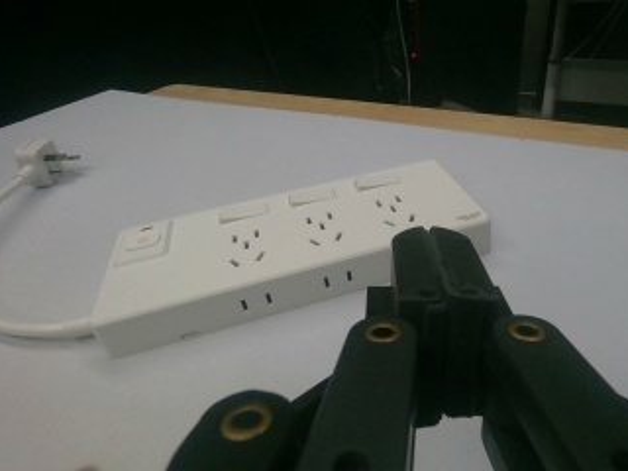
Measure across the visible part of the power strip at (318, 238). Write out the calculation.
True size ≈ 21.2 cm
Endpoints: (97, 300), (468, 196)
Size in the image = √((468 − 97)² + (300 − 196)²) = 385 px
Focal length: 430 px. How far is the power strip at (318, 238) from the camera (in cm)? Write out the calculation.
Distance = focal length × true size / size in the image = 430 × 21.2 / 385 = 23.7 cm
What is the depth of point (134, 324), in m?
0.208
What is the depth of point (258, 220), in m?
0.263
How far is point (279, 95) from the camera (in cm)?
60.8
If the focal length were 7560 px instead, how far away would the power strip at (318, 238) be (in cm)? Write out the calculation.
Distance = focal length × true size / size in the image = 7560 × 21.2 / 385 = 416.3 cm
